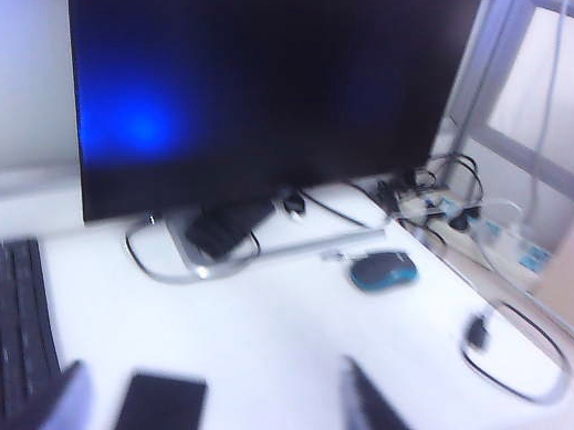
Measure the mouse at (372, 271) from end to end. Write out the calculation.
Real size ≈ 9.0 cm
Opposite edges: (350, 277), (413, 262)
Apparent size = √((413 - 350)² + (277 - 262)²) = 65 px
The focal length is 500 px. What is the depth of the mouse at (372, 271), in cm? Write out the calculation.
Depth = focal length × real size / apparent size = 500 × 9.0 / 65 = 69.2 cm
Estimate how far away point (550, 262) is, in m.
0.762
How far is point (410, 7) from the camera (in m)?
0.638
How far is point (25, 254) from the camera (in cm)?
63.0
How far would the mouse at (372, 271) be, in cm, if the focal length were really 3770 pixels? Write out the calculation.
Depth = focal length × real size / apparent size = 3770 × 9.0 / 65 = 522.0 cm
